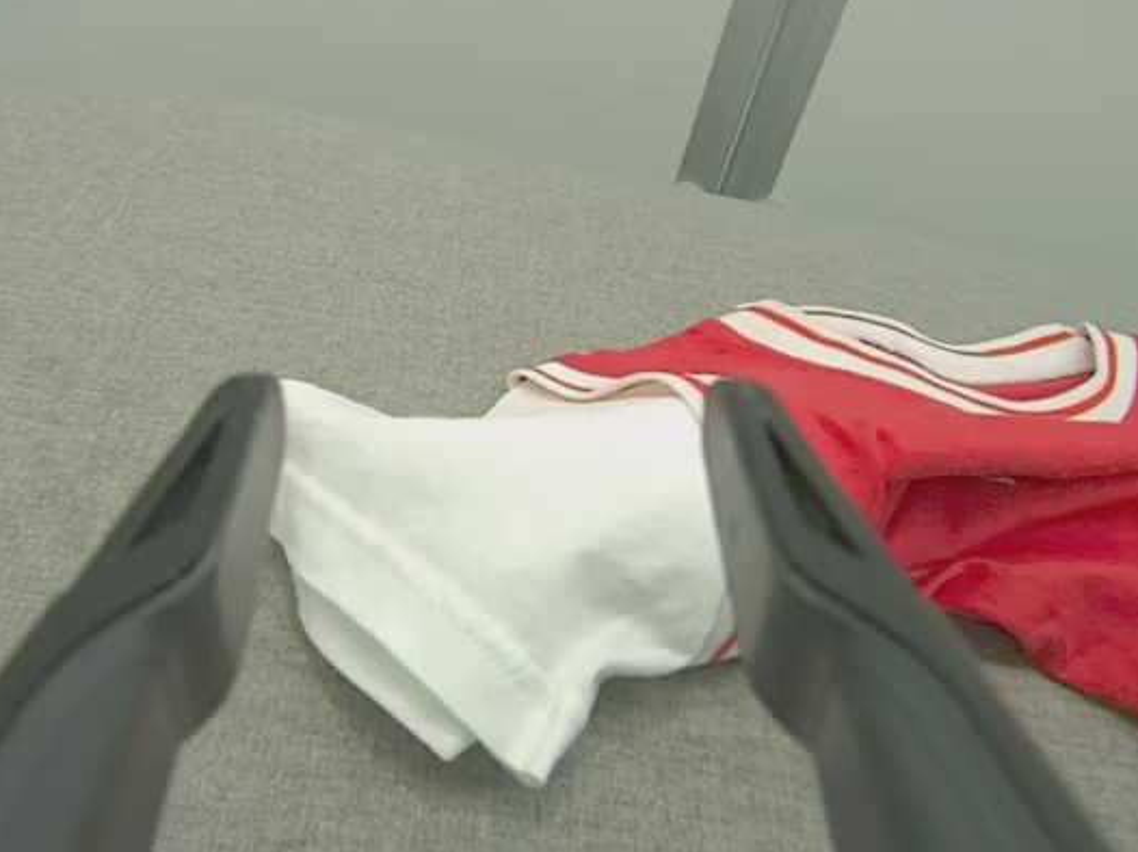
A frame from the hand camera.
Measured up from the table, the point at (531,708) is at 2.4 centimeters.
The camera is 19.5 centimeters above the table.
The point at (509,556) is 4.1 centimeters above the table.
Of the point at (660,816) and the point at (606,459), the point at (660,816) is lower.
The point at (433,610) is 3.3 centimeters above the table.
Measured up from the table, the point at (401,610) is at 3.1 centimeters.
